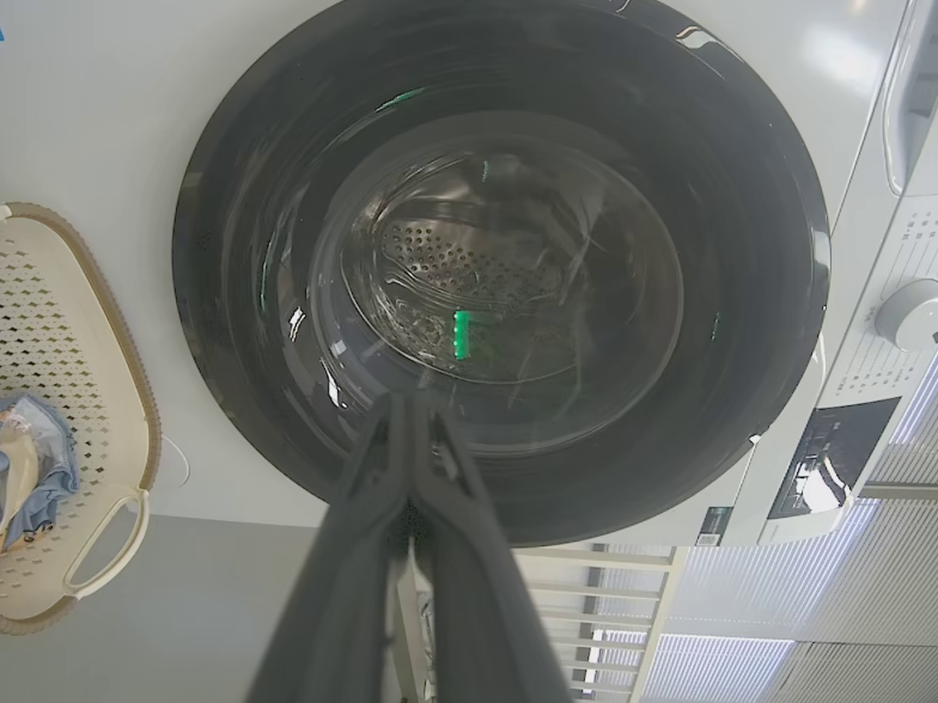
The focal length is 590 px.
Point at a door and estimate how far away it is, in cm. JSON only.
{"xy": [260, 160], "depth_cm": 39.1}
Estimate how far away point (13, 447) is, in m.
0.46
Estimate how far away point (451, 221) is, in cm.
48.5
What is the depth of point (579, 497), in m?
0.52
